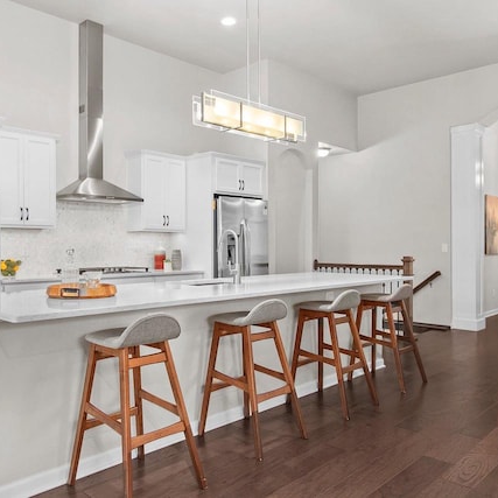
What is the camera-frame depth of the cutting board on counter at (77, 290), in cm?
274.0
